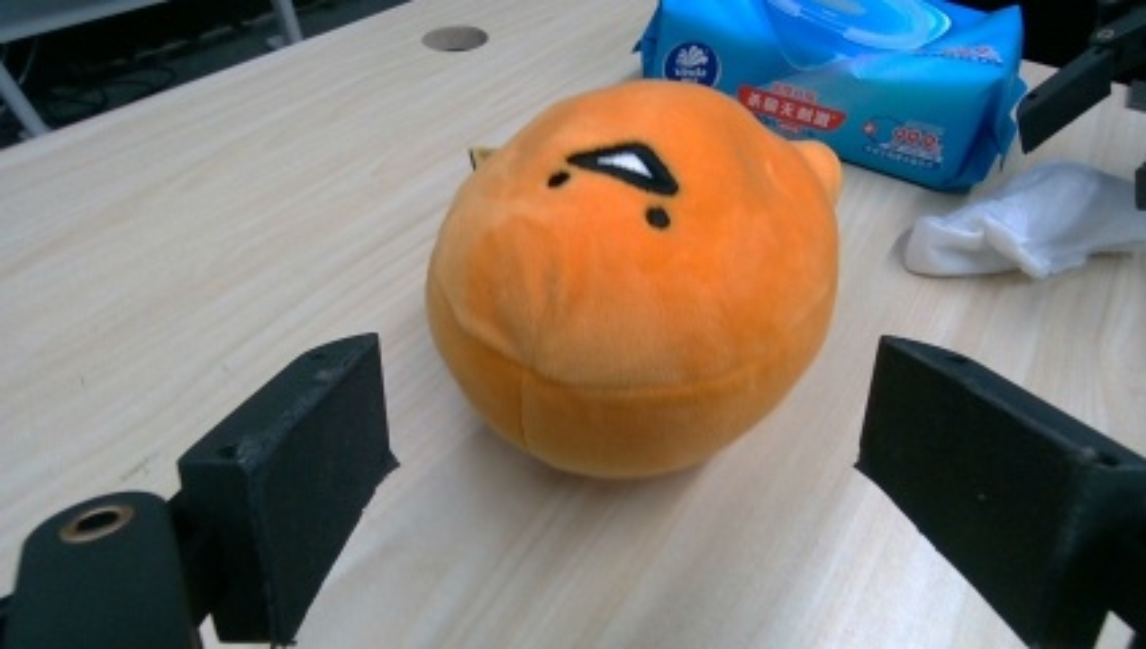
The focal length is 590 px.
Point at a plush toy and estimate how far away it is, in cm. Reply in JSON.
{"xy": [636, 279], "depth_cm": 12.6}
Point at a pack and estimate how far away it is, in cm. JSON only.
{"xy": [841, 90], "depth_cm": 30.4}
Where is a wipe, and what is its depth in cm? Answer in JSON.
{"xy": [1028, 223], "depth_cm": 26.1}
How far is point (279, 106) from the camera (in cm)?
36.6
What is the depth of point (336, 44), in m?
0.43
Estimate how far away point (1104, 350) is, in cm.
24.2
